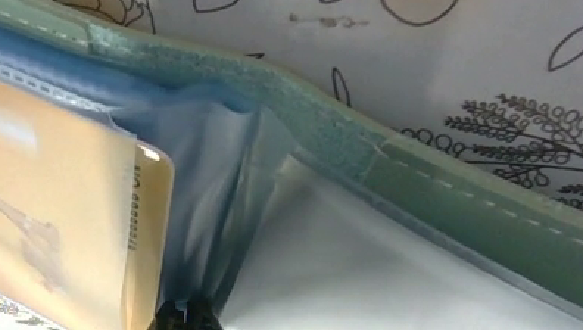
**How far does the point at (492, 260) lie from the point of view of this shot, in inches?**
Roughly 4.0 inches.

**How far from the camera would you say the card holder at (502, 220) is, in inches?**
Estimated at 3.8 inches.

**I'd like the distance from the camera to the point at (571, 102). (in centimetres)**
It's about 8.5 centimetres away.

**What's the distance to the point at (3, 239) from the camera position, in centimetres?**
About 13.2 centimetres.

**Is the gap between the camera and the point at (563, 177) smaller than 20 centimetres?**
yes

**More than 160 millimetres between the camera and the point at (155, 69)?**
no

